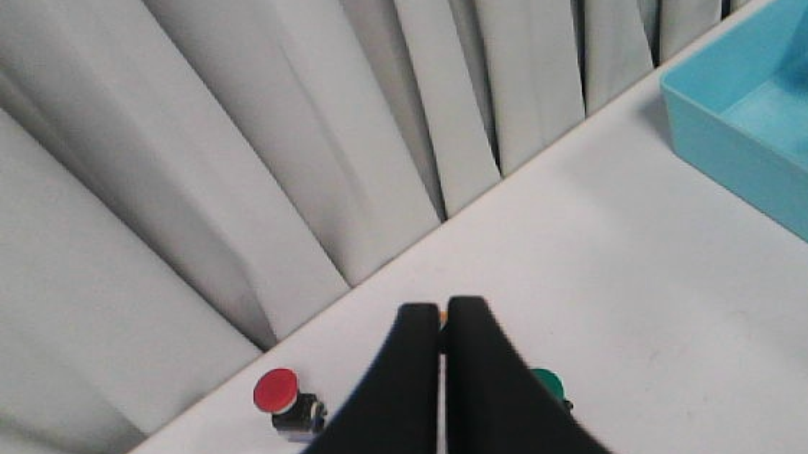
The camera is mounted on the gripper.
<question>If this photo were flipped top-to-bottom, on which side would the blue box seen at (764, 103) appear, right or left?</question>
<answer>right</answer>
<question>If this photo were flipped top-to-bottom, on which side would the red cap seen at (277, 389) appear, left or right?</question>
<answer>left</answer>
